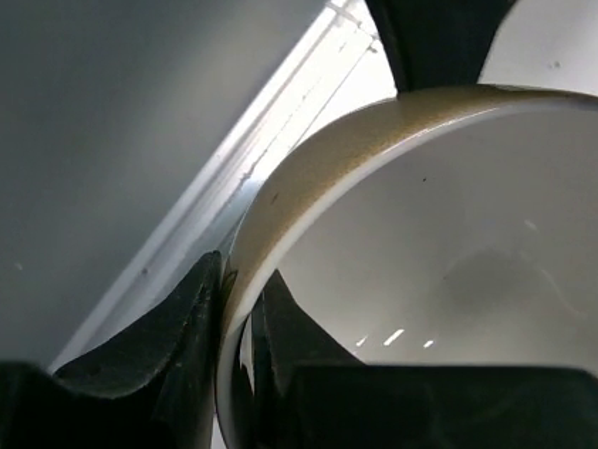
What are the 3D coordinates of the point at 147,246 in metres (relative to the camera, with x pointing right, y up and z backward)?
(-0.099, -0.014, -0.359)

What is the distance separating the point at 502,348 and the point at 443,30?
0.309 ft

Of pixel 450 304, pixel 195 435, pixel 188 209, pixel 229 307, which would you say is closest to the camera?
pixel 195 435

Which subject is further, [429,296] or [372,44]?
[372,44]

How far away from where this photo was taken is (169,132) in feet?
1.210

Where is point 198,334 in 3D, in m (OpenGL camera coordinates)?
(-0.017, -0.018, -0.094)

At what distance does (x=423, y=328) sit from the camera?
0.177 metres

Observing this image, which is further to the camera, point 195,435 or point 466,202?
point 466,202

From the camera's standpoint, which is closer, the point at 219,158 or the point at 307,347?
the point at 307,347

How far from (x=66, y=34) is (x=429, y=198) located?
0.318m

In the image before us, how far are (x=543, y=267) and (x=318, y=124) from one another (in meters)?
0.232

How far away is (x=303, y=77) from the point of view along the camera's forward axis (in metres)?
0.377

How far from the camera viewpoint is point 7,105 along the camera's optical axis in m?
0.365

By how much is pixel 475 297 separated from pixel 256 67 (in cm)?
25.4

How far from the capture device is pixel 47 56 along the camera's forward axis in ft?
1.214

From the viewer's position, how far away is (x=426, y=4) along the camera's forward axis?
15.2 centimetres

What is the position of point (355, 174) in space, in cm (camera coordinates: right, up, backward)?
(0.9, 0.9, -9.5)

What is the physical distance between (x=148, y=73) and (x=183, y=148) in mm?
59

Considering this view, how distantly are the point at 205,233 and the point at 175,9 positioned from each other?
0.159m

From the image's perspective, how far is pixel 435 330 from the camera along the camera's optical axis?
177mm

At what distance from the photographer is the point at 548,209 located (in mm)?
149

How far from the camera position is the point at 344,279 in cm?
16.6

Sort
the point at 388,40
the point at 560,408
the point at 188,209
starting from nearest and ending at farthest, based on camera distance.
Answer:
the point at 560,408 < the point at 388,40 < the point at 188,209
